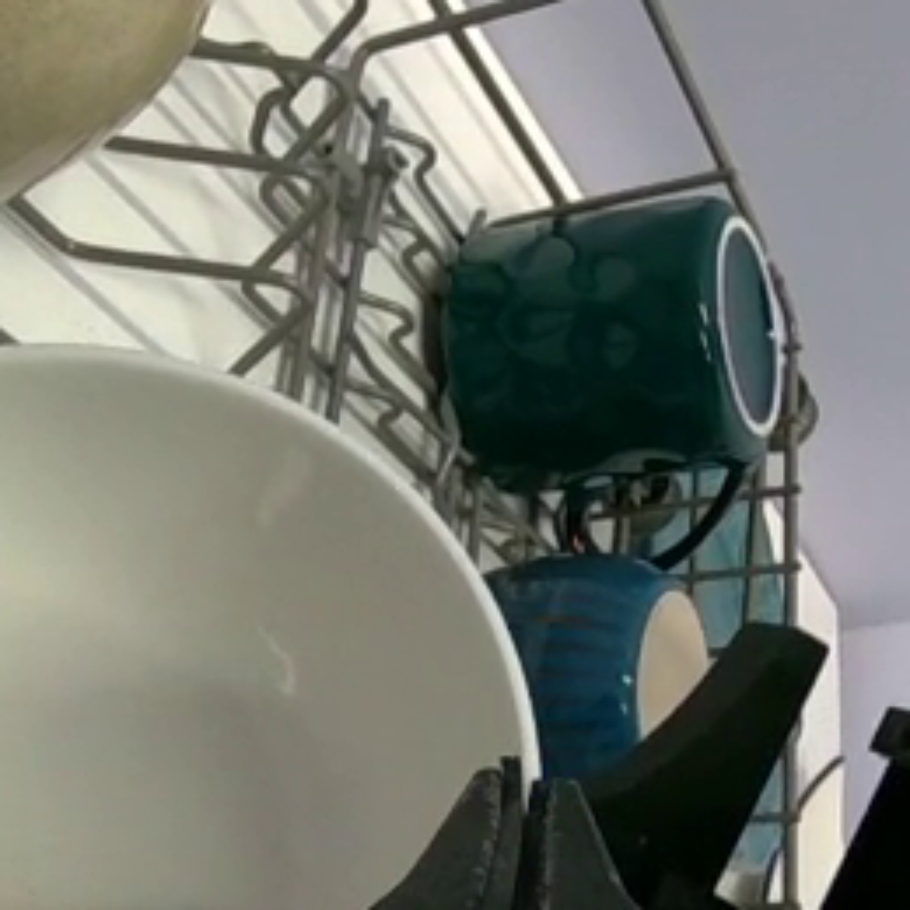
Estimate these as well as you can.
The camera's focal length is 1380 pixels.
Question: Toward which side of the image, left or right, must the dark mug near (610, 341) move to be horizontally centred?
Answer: left

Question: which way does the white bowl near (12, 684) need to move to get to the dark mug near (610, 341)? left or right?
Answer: right

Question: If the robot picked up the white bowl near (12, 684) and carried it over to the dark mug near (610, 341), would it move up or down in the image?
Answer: up

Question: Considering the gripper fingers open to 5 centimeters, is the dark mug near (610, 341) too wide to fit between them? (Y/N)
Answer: Y

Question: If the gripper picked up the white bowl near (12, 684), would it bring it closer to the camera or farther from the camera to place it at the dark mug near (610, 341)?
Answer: farther

